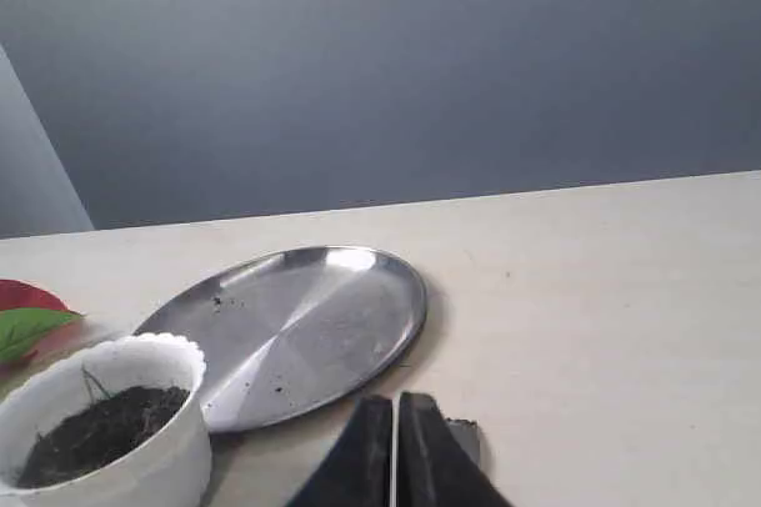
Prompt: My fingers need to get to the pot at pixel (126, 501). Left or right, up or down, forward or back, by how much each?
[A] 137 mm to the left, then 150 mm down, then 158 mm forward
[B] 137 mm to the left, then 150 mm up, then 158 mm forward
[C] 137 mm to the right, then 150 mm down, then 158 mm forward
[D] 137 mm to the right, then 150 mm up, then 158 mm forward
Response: [A] 137 mm to the left, then 150 mm down, then 158 mm forward

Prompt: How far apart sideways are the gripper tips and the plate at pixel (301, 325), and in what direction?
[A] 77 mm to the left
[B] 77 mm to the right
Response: [A] 77 mm to the left

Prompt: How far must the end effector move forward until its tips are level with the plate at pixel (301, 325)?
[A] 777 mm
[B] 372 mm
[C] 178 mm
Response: [B] 372 mm

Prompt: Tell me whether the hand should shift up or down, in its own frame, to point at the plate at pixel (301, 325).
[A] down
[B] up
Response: [A] down

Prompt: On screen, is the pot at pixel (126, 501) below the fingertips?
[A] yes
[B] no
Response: [A] yes

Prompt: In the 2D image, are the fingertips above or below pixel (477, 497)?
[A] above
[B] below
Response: [A] above

